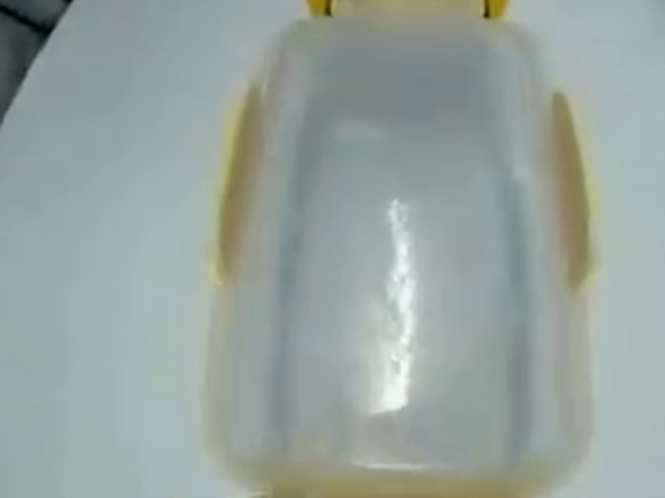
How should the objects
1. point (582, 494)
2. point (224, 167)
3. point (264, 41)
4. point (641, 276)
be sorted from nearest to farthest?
point (582, 494)
point (641, 276)
point (224, 167)
point (264, 41)

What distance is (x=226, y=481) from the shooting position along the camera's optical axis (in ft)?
0.594

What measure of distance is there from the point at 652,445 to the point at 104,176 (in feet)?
1.029

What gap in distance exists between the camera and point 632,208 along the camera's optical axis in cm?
21.2

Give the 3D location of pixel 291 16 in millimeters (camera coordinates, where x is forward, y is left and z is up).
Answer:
(288, 29, 153)

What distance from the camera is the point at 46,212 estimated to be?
24.7cm

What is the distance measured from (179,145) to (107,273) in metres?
0.080

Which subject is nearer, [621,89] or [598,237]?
[598,237]

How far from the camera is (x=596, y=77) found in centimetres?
24.9

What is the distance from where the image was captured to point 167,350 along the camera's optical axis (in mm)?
207

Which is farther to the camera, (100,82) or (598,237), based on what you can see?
(100,82)

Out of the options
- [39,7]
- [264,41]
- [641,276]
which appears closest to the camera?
[641,276]

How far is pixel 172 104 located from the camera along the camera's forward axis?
26.6 centimetres

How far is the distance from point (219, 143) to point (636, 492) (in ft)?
0.881

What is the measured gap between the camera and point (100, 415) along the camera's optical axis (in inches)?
7.77

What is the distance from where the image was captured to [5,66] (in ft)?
1.037

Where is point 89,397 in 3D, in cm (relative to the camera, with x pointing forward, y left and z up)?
(20.1, 11.9, -6.8)

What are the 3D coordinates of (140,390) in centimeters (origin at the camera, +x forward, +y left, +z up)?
(20.0, 8.9, -6.3)

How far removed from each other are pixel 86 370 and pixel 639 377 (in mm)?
261

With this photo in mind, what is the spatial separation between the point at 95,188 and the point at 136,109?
5.6cm

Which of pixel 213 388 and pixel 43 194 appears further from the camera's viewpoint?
pixel 43 194

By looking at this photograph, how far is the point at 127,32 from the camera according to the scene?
305 millimetres

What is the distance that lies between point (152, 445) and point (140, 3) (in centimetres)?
31.7
